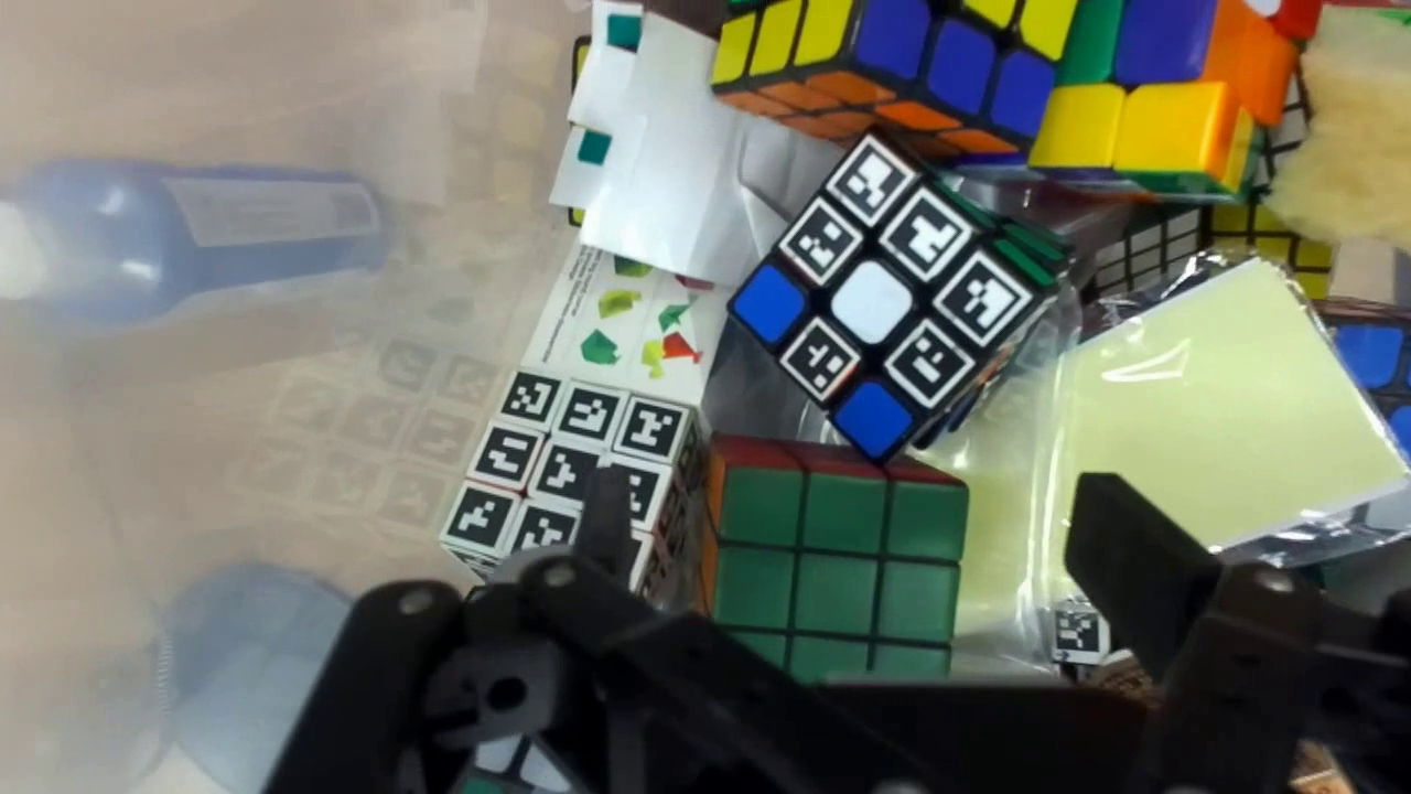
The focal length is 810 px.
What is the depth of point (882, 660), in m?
0.18
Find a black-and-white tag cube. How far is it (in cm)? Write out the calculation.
Location: (982, 299)
Endpoints: (951, 271), (1010, 323)
Apparent size = sqrt((1010 - 951)**2 + (323 - 271)**2) = 79 px
Physical size ~ 1.6 cm
Distance = focal length * physical size / apparent size = 810 * 1.6 / 79 = 16.4 cm
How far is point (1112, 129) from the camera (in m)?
0.18
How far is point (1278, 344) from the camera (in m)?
0.19
